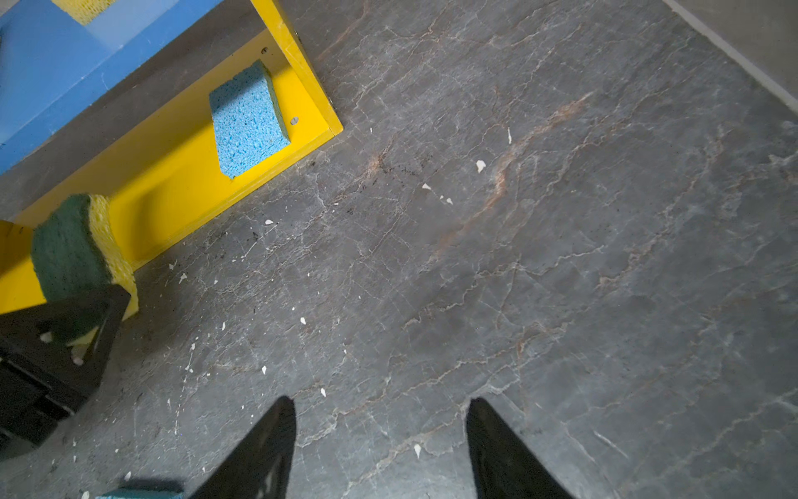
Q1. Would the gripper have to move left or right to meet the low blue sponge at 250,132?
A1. Hmm, left.

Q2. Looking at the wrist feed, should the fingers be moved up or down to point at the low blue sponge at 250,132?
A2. Shift up.

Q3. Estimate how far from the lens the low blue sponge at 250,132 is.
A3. It's 29.1 cm away.

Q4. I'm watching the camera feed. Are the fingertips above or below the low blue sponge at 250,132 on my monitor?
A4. In the picture, the fingertips are below the low blue sponge at 250,132.

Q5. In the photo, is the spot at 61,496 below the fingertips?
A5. Yes.

